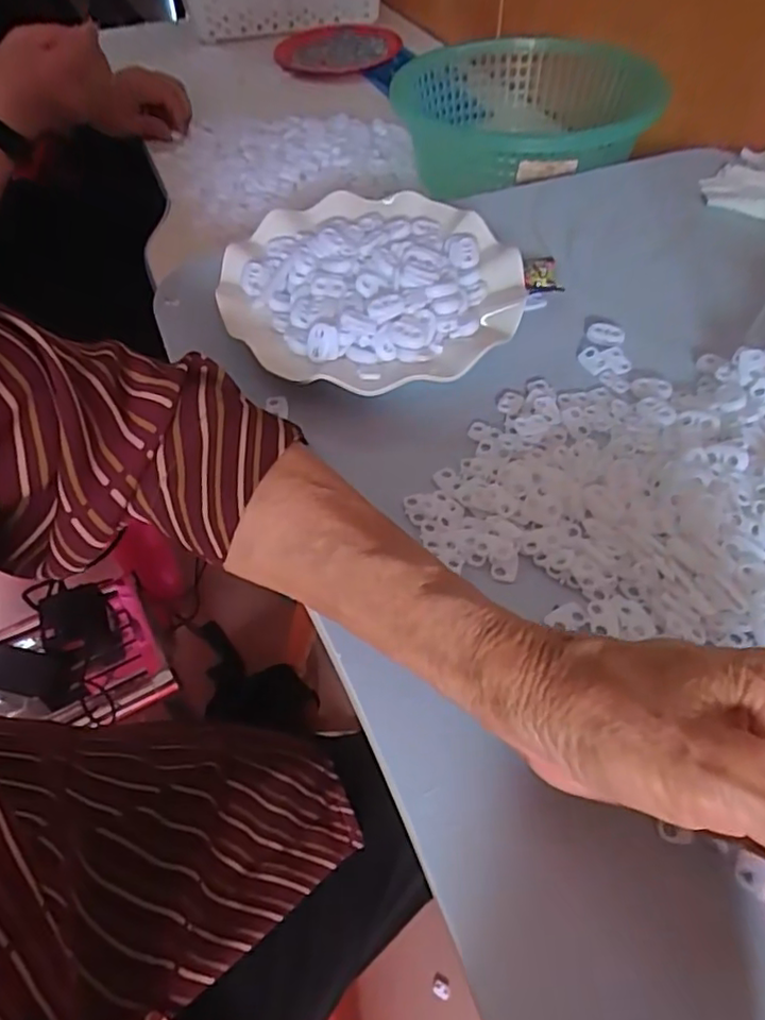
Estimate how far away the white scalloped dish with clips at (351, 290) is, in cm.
39.5
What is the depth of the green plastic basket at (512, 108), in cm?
57.4
